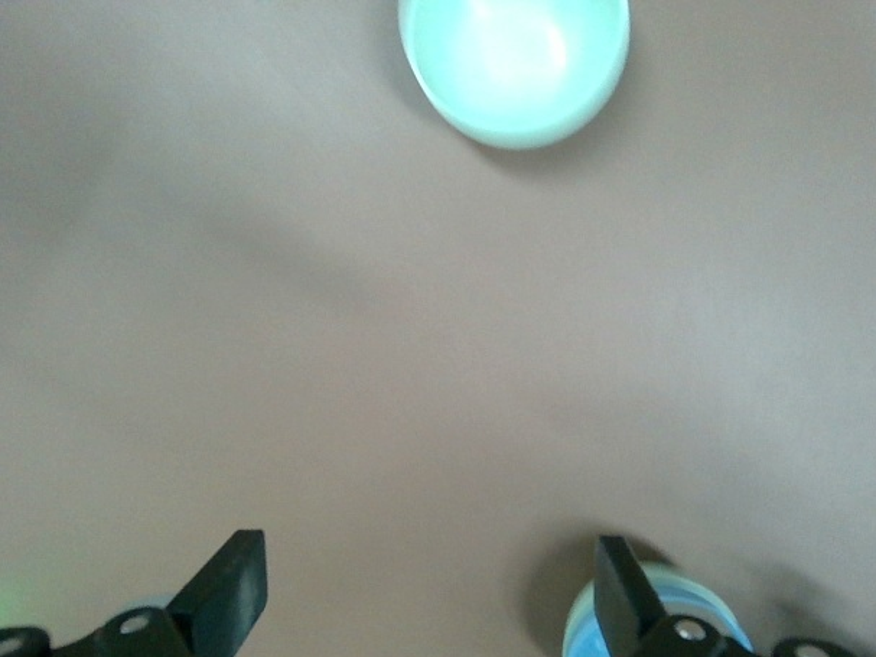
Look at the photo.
Operator: What is the forward (approach-axis) distance from the jaw tips to the paler mint bowl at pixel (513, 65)? Give it in cm. Roughly is fine.
Robot: 23 centimeters
Operator: Does the paler mint bowl appear on the right-hand side relative to the gripper? (Y/N)
Robot: Y
